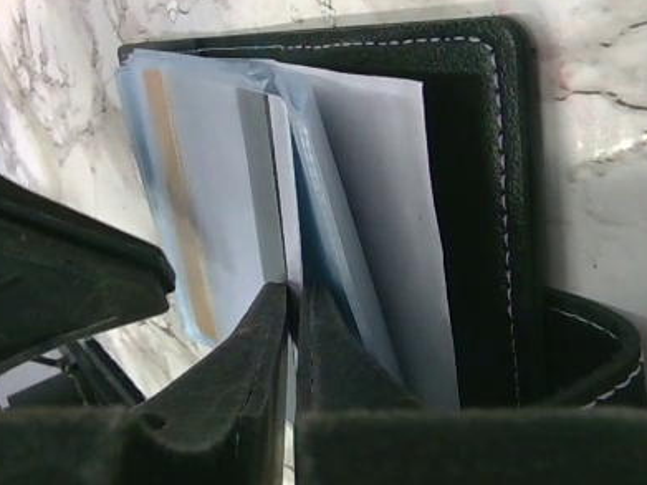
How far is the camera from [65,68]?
0.286m

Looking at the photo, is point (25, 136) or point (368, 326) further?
point (25, 136)

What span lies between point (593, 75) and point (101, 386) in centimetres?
48.5

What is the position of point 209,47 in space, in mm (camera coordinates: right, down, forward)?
(-28, -49, 160)

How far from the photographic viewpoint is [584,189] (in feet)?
0.288

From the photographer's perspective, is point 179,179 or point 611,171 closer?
point 611,171

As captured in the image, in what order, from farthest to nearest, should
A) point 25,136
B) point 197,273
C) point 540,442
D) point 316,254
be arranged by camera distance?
point 25,136 → point 197,273 → point 316,254 → point 540,442

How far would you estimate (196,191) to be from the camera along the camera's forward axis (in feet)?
0.590

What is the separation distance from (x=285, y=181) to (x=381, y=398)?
0.065m

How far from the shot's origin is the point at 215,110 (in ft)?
0.506

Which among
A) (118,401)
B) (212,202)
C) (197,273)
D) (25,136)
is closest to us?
(212,202)

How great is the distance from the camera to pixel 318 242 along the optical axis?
13.2 centimetres

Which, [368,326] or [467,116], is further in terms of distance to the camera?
[368,326]

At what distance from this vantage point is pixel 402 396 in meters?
0.083

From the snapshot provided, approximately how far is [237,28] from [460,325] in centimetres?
8.6

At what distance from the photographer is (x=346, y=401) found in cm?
8.2

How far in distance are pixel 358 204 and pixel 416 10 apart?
3.8cm

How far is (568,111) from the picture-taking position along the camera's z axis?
85mm

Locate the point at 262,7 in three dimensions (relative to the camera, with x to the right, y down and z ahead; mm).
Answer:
(-13, -50, 137)

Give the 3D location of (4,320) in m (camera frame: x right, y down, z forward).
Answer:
(-0.082, 0.020, 0.167)

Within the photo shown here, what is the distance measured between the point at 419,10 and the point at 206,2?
75mm

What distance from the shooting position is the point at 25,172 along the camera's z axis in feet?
1.582

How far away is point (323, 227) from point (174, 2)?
8.4cm
